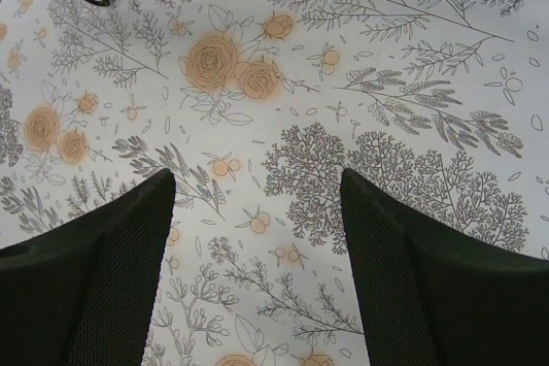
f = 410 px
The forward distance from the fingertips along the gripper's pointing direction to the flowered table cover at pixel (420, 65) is 10.5cm.
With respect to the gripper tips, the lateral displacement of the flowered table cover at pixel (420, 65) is 9.8cm right.
